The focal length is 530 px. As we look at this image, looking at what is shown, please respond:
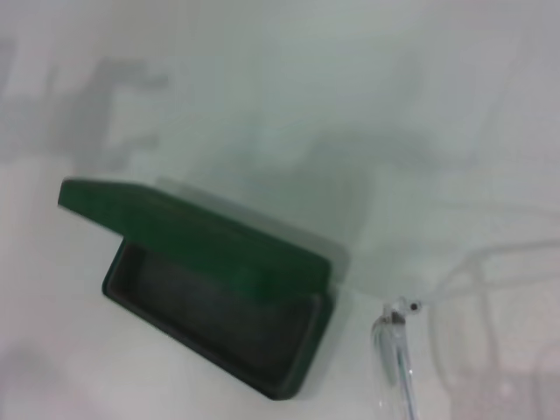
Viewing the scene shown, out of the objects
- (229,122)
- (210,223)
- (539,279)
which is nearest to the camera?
(539,279)

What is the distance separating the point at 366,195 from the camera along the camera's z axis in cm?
30.8

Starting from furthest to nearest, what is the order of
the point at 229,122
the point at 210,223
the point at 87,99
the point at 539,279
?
1. the point at 87,99
2. the point at 229,122
3. the point at 210,223
4. the point at 539,279

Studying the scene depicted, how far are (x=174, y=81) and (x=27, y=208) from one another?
0.18 meters

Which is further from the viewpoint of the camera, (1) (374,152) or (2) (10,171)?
(2) (10,171)

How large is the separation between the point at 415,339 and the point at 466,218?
0.07 meters

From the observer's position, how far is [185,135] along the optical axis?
1.248 feet

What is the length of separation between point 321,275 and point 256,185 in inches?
3.38

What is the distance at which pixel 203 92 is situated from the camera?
1.253ft

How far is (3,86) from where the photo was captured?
52.1 centimetres

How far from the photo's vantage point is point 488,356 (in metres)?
0.26

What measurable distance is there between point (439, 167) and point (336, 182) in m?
0.06

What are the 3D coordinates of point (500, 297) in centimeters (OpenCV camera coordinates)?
(10.6, 4.2, 26.4)

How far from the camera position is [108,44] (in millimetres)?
450

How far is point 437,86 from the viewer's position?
0.30 meters

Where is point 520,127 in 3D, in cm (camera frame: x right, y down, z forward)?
(12.1, -4.4, 27.7)

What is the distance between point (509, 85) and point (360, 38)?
0.10m

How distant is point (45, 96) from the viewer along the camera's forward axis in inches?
18.86

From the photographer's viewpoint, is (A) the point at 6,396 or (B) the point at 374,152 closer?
(B) the point at 374,152

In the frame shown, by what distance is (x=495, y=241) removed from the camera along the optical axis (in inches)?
10.67

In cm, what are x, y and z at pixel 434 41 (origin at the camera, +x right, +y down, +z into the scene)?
(8.6, -9.9, 30.7)

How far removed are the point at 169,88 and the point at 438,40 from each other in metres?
0.20

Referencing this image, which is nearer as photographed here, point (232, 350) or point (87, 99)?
point (232, 350)
